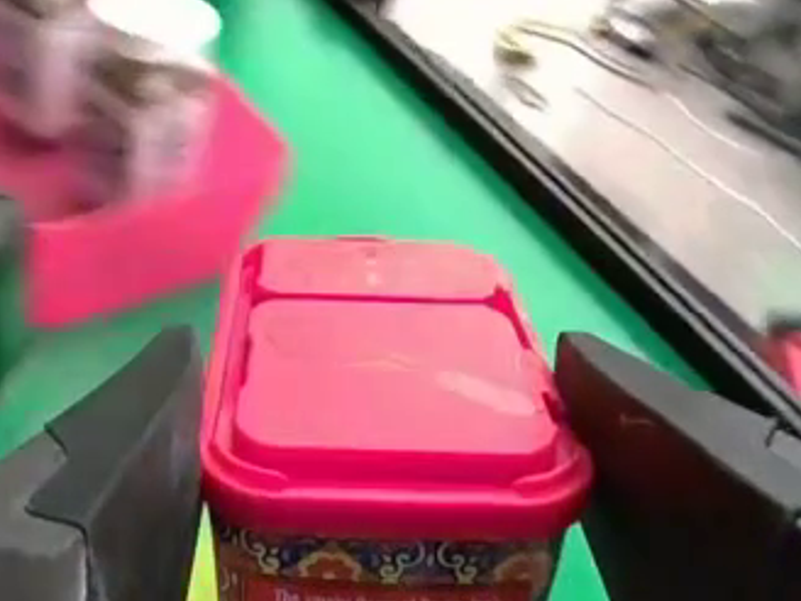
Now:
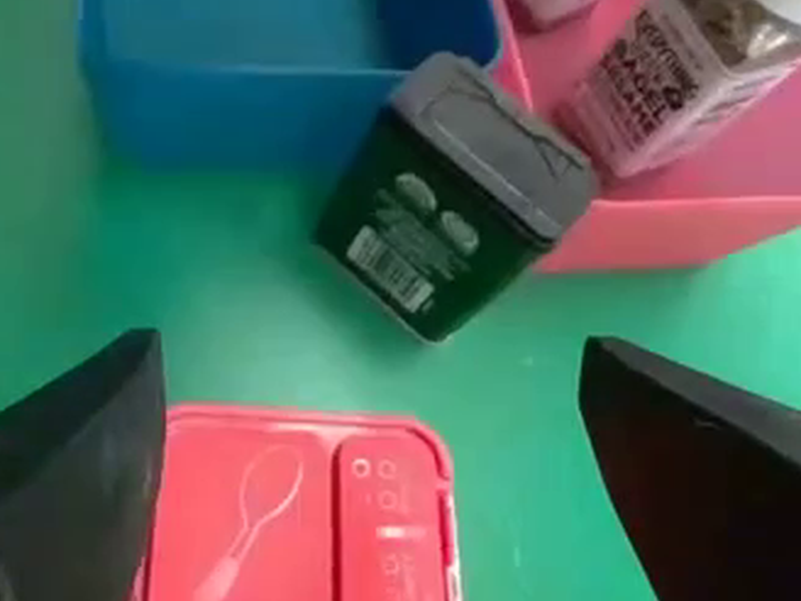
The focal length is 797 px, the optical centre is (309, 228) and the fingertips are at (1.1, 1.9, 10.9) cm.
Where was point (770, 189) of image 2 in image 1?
[207, 187]
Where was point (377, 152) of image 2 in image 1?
out of view
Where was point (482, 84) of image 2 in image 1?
out of view
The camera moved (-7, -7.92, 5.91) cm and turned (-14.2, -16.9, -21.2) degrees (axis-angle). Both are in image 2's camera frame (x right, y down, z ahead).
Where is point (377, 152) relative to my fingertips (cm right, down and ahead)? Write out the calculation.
In image 1: out of view, so can't triangulate
Depth ≈ 21.4 cm
Right of the camera = (x - centre x) · depth / focal length = (377 - 309) · 21.4 / 797 = 1.8 cm
Down from the camera = (y - centre y) · depth / focal length = (152 - 228) · 21.4 / 797 = -2.0 cm
Offset = (right, down, depth) - fingertips = (1.8, -2.0, 21.4) - (1.1, 1.9, 10.9) = (0.7, -3.9, 10.5) cm
Between the fingers? no
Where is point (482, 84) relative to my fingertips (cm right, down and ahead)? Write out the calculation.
In image 1: out of view, so can't triangulate
Depth ≈ 20.8 cm
Right of the camera = (x - centre x) · depth / focal length = (482 - 309) · 20.8 / 797 = 4.5 cm
Down from the camera = (y - centre y) · depth / focal length = (84 - 228) · 20.8 / 797 = -3.8 cm
Offset = (right, down, depth) - fingertips = (4.5, -3.8, 20.8) - (1.1, 1.9, 10.9) = (3.4, -5.7, 9.9) cm
Between the fingers? no
